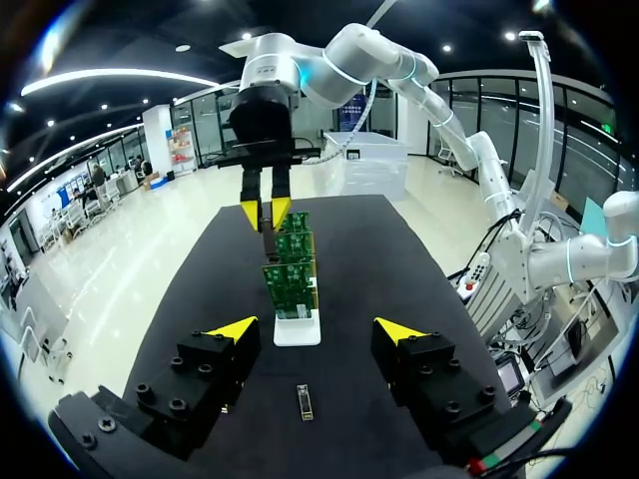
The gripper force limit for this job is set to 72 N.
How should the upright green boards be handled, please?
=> Gently, by their edges
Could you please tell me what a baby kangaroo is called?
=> A joey
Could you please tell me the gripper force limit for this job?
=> The gripper force limit is 72 N.
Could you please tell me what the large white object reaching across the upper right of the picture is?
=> A robot arm
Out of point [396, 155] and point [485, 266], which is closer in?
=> Point [485, 266] is the nearer one.
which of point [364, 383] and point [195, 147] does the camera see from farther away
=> Point [195, 147].
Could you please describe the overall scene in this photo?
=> A gripper with yellow-tipped jaws looks over a dark table where green circuit boards stand upright in a row. A white robot arm with its own yellow-tipped gripper reaches in above them. Behind is a bright, open room with a shiny pale floor, glass partitions and a dark ceiling with lights.
